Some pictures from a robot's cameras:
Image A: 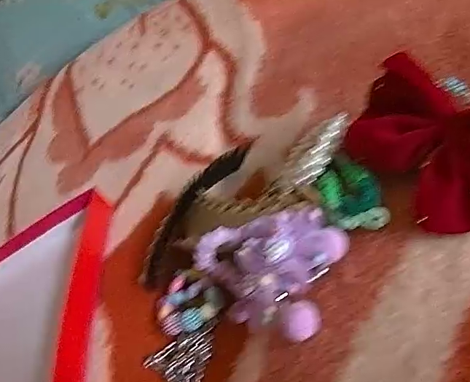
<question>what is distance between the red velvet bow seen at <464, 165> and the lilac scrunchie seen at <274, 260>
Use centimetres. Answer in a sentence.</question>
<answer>A string stretched from the red velvet bow seen at <464, 165> to the lilac scrunchie seen at <274, 260> would measure 10.4 cm.</answer>
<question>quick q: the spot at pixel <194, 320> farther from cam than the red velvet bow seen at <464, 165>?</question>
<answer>yes</answer>
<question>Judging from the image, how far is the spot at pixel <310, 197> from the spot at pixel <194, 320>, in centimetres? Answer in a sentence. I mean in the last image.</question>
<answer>From the spot at pixel <310, 197> to the spot at pixel <194, 320> it is 10.0 cm.</answer>
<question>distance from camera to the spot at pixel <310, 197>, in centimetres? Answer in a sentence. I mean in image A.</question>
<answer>Looking through the camera, the spot at pixel <310, 197> is about 25.9 cm away.</answer>
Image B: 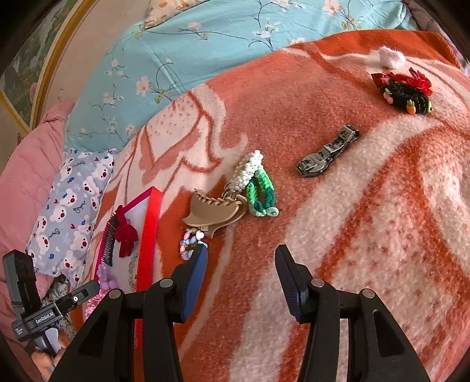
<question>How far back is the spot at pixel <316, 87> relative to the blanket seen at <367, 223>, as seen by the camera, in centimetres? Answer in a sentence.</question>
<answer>The extra depth of the spot at pixel <316, 87> over the blanket seen at <367, 223> is 11.6 cm.</answer>
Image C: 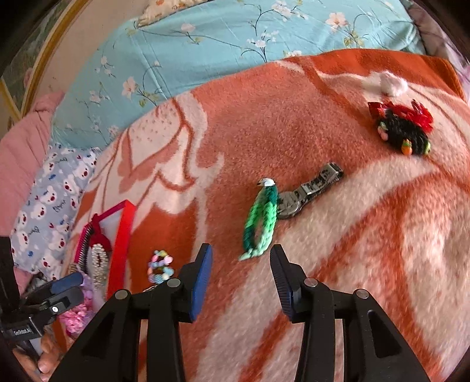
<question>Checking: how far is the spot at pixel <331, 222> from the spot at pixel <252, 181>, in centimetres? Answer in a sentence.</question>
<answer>As the crow flies, the spot at pixel <331, 222> to the spot at pixel <252, 181> is 11.1 cm.</answer>
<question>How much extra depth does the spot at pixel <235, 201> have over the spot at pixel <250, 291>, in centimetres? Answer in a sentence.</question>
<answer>The difference in camera distance, the spot at pixel <235, 201> minus the spot at pixel <250, 291>, is 7.9 cm.</answer>
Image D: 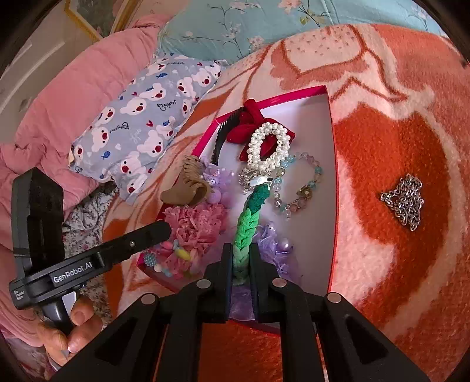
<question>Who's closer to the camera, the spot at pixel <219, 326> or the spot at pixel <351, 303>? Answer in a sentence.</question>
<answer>When the spot at pixel <219, 326> and the spot at pixel <351, 303> are compared by distance to the camera, the closer is the spot at pixel <351, 303>.</answer>
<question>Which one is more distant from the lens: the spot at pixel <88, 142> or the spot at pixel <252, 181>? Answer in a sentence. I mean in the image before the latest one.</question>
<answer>Given the spot at pixel <88, 142> and the spot at pixel <252, 181>, the farther one from the lens is the spot at pixel <88, 142>.</answer>
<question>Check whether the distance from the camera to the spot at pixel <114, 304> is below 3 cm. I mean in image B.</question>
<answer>no</answer>
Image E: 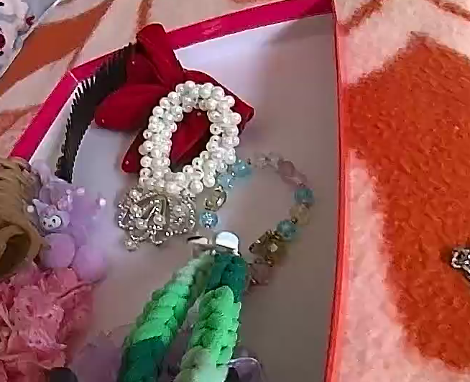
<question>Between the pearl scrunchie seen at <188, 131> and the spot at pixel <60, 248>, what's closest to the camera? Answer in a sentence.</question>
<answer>Between the spot at pixel <60, 248> and the pearl scrunchie seen at <188, 131>, the nearer to the camera turns out to be the spot at pixel <60, 248>.</answer>
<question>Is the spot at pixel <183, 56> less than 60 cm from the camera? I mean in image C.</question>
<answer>yes</answer>
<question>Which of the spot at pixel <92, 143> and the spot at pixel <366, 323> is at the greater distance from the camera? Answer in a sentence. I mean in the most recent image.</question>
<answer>Seen from the camera, of the spot at pixel <92, 143> and the spot at pixel <366, 323> the further one is the spot at pixel <92, 143>.</answer>
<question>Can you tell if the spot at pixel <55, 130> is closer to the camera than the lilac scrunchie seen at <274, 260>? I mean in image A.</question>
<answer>no</answer>
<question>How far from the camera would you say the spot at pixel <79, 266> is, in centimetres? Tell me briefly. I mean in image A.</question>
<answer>The spot at pixel <79, 266> sits 31.1 cm from the camera.</answer>
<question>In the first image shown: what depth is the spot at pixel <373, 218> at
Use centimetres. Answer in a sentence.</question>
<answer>Seen from the camera, the spot at pixel <373, 218> lies at a depth of 21.9 cm.</answer>
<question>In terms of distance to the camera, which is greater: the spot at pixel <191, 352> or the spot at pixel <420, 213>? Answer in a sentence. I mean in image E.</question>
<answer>Of the spot at pixel <191, 352> and the spot at pixel <420, 213>, the one with the larger depth is the spot at pixel <420, 213>.</answer>
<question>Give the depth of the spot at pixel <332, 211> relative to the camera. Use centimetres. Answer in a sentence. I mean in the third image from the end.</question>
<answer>Along the camera's viewing axis, the spot at pixel <332, 211> is 15.1 cm out.</answer>
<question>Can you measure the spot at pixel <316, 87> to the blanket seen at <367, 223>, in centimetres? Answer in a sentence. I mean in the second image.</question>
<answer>Measured point to point, the spot at pixel <316, 87> and the blanket seen at <367, 223> are 23.8 cm apart.</answer>
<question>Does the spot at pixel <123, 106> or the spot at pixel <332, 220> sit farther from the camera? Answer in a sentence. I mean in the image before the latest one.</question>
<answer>Depth comparison of the spot at pixel <123, 106> and the spot at pixel <332, 220>: the farther is the spot at pixel <123, 106>.</answer>
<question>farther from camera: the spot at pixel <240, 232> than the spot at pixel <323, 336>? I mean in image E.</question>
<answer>yes</answer>
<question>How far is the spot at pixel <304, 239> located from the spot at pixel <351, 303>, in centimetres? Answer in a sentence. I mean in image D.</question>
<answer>A string stretched from the spot at pixel <304, 239> to the spot at pixel <351, 303> would measure 6.4 cm.</answer>
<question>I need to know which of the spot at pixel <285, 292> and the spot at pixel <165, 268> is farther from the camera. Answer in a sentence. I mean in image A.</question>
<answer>Of the two, the spot at pixel <285, 292> and the spot at pixel <165, 268>, the farther is the spot at pixel <165, 268>.</answer>
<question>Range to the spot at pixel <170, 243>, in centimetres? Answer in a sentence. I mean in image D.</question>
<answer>Looking through the camera, the spot at pixel <170, 243> is about 17.4 cm away.</answer>
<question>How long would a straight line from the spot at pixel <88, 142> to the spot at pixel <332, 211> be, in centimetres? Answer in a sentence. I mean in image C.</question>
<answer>The 3D distance between the spot at pixel <88, 142> and the spot at pixel <332, 211> comes to 80.6 cm.</answer>
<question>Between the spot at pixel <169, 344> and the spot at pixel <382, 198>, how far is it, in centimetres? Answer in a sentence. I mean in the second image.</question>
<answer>In the real scene, the spot at pixel <382, 198> and the spot at pixel <169, 344> are separated by 17.1 cm, point to point.</answer>
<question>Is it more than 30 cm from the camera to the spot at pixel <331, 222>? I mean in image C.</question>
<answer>no</answer>
